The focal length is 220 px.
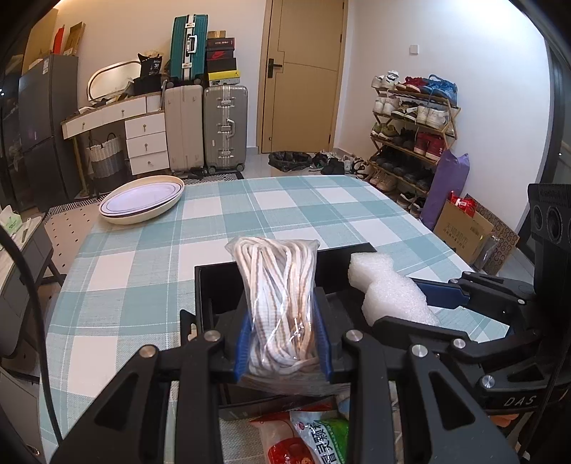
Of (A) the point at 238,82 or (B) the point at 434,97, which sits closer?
(B) the point at 434,97

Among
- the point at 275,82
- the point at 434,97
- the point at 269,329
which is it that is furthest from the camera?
the point at 275,82

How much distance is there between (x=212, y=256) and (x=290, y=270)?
19.7 centimetres

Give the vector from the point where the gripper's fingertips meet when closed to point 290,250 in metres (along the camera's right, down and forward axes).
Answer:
(0.004, -0.027, 0.011)

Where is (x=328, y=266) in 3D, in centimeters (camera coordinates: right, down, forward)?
(4.5, 3.0, 22.0)

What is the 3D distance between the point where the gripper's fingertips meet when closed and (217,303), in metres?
0.101

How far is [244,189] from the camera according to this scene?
0.478m

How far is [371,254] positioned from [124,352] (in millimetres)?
261

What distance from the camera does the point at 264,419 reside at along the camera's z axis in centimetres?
12.4

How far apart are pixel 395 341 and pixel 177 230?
346 millimetres

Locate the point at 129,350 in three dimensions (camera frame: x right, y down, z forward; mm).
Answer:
(-162, 118, 163)

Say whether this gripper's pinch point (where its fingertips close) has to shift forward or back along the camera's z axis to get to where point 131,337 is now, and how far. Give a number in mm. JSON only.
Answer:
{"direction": "forward", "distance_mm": 45}

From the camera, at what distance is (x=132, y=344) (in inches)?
6.68

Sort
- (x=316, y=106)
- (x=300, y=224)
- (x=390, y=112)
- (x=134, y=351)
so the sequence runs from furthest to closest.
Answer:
(x=316, y=106) → (x=390, y=112) → (x=300, y=224) → (x=134, y=351)

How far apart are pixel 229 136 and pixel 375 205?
4.787ft

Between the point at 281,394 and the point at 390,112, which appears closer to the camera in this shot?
the point at 281,394

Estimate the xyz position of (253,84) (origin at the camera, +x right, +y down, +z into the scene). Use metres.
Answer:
(-0.305, -1.508, 1.762)

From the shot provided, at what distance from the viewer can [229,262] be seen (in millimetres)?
184

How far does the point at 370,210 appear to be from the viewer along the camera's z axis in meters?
0.449

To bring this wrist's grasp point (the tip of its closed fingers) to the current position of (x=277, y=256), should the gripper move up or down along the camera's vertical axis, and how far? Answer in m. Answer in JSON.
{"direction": "up", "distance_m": 0.023}

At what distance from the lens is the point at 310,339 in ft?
0.328

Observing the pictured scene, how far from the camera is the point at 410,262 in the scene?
1.041 ft

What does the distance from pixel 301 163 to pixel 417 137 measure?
2.779 feet

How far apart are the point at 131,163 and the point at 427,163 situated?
229.6cm

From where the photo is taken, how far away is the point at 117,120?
114.2 cm

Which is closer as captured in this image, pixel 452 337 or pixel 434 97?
pixel 452 337

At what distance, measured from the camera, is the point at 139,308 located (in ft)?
0.681
